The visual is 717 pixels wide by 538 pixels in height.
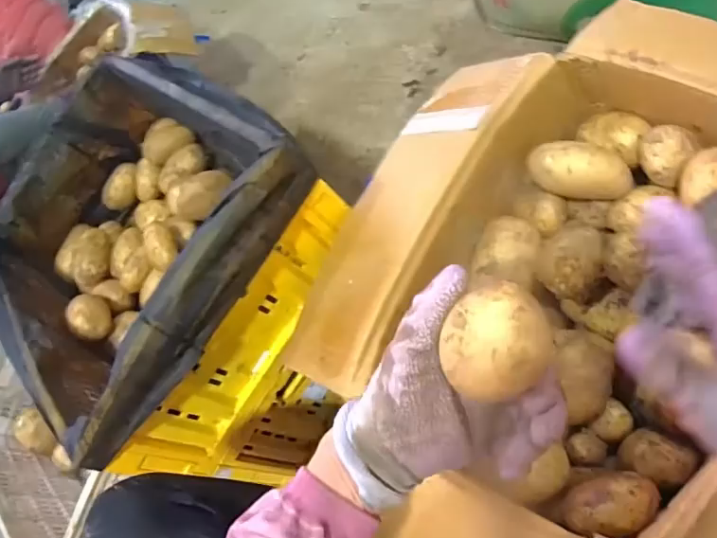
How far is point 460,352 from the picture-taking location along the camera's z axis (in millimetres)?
276

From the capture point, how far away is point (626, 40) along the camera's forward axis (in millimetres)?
558

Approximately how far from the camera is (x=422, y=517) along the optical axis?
1.485 feet

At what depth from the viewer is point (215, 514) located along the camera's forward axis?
45.2 cm

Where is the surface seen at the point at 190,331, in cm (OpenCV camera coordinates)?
(-18.0, 5.9, 60.4)

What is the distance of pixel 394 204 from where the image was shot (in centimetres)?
61.5

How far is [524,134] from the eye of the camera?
0.62m

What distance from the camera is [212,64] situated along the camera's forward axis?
1.54 meters

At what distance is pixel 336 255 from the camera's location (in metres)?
0.66

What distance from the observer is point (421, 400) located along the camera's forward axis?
0.31 metres
